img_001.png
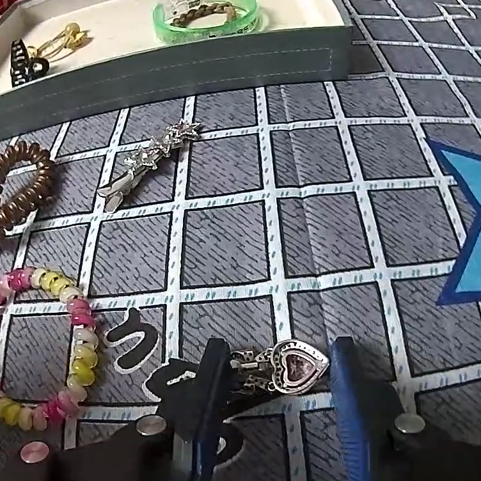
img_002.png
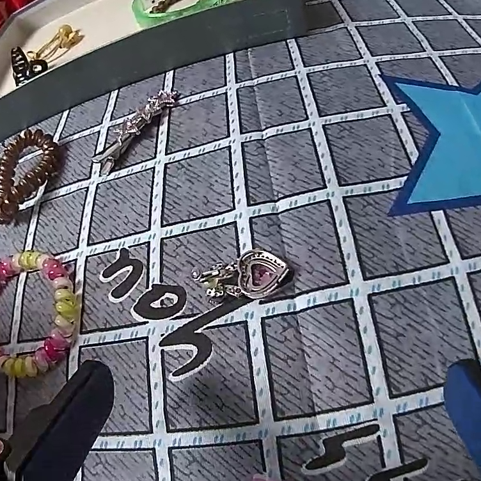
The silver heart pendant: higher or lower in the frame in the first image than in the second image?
Lower.

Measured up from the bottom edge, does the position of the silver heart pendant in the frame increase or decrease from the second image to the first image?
Decrease.

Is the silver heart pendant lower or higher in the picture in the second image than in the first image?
Higher.

